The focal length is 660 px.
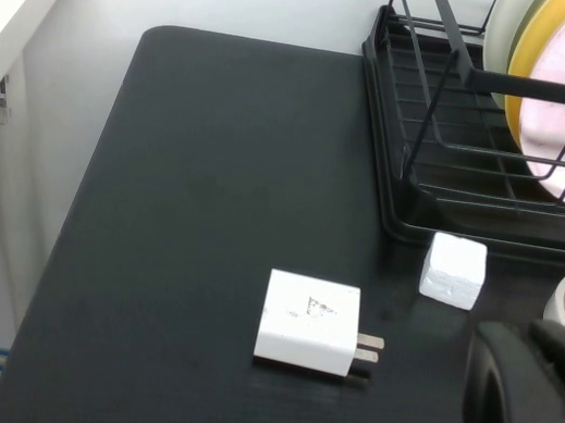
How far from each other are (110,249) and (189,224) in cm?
5.7

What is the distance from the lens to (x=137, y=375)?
1.121 ft

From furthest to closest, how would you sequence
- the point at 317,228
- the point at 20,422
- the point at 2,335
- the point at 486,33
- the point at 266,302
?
the point at 2,335
the point at 486,33
the point at 317,228
the point at 266,302
the point at 20,422

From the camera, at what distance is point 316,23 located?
70.4 cm

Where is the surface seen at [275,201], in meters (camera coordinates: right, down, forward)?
(-0.005, -0.007, 0.480)

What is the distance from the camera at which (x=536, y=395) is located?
0.285ft

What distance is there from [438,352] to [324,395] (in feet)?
0.26

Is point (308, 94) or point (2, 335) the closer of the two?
point (308, 94)

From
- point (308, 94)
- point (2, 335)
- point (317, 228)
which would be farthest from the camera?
point (2, 335)

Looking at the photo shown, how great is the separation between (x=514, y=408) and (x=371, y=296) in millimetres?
337

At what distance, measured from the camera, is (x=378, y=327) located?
0.40 metres

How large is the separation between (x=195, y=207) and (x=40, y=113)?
1.303 feet

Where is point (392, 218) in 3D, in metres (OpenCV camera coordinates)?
(0.078, 0.005, 0.468)

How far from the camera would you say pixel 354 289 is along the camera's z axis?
0.38m

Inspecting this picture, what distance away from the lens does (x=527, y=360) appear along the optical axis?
0.10 m

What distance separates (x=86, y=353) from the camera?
13.65 inches

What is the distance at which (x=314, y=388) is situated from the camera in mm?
354

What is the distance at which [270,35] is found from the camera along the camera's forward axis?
71.1 cm

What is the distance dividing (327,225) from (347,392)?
14.1 cm

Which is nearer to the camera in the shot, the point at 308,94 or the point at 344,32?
the point at 308,94

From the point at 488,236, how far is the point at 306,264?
13.3 cm

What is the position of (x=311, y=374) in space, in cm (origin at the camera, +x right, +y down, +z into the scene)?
(1.6, 8.9, 36.1)

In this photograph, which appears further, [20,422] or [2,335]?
[2,335]
